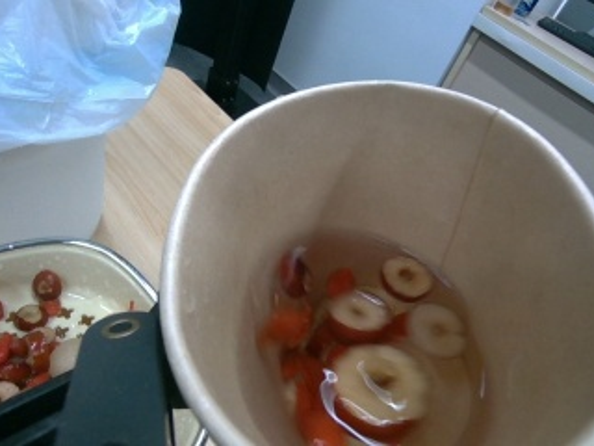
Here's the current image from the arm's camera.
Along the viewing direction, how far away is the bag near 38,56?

0.181 m

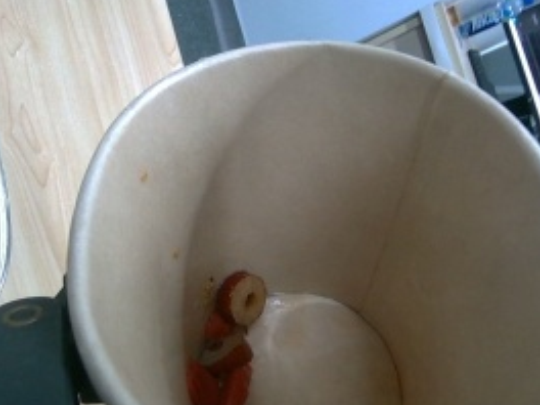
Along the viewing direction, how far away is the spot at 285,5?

1.511 m

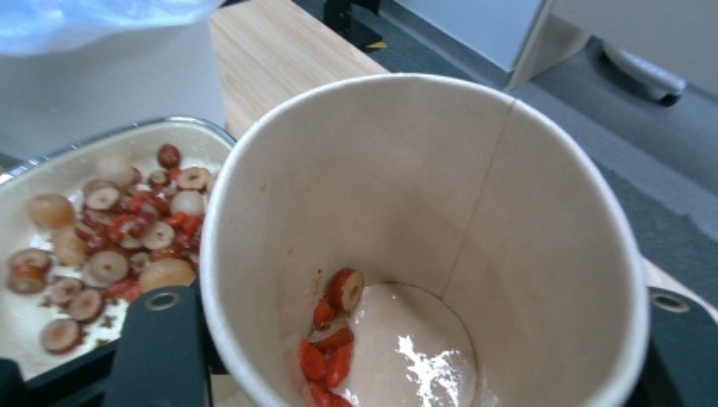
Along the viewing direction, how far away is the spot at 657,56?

1.101 m

